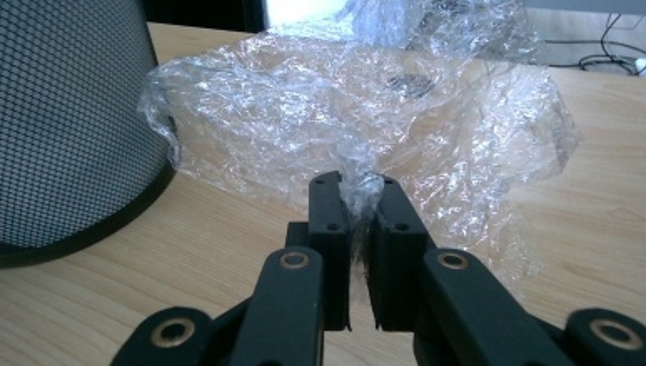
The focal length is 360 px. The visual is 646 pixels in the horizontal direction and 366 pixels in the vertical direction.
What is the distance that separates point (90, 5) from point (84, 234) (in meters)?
0.145

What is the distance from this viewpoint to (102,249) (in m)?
0.247

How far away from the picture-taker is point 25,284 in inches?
9.04

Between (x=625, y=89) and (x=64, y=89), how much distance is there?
18.32 inches

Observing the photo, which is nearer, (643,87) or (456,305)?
(456,305)

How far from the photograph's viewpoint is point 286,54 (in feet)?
0.475

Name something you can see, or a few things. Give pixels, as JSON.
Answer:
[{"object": "black mesh bin", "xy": [45, 114]}]

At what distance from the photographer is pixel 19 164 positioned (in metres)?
0.202

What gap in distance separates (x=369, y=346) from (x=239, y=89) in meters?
0.143

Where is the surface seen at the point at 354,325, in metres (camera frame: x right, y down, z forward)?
(0.017, 0.077, 0.198)

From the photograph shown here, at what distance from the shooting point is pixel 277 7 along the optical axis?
178.8 centimetres

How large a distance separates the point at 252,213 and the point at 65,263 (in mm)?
128

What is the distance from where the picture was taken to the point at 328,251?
78 millimetres

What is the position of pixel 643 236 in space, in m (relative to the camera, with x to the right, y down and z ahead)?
(0.201, 0.033, 0.228)

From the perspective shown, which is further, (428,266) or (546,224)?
(546,224)

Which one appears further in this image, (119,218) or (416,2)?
(119,218)

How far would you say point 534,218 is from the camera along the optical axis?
24.4 cm

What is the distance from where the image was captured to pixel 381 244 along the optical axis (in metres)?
0.079
